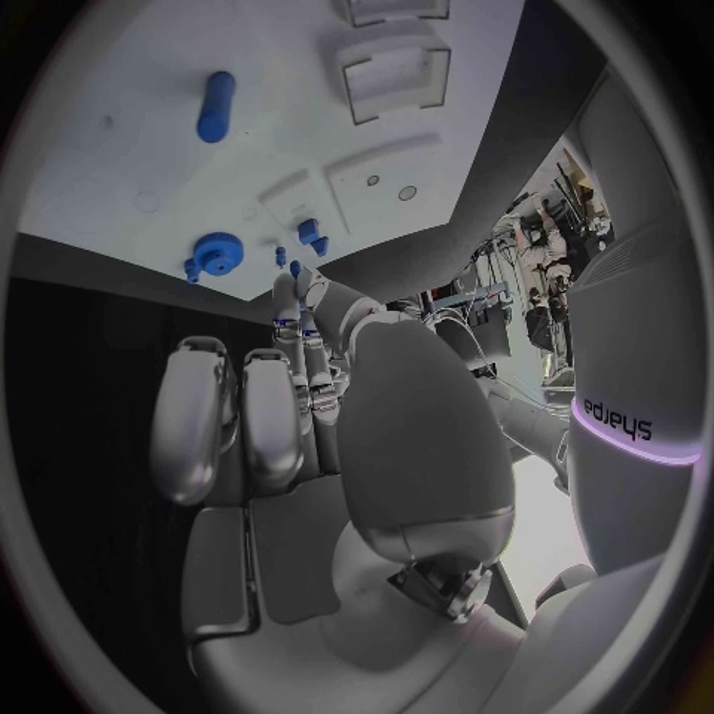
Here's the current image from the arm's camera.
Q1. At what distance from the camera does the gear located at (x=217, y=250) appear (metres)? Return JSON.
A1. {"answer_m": 0.182}

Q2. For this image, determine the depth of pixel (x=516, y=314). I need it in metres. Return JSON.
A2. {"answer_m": 2.382}

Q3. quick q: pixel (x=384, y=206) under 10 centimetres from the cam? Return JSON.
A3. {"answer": false}

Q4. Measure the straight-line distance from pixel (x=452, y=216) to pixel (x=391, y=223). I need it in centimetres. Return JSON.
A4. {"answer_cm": 11.6}

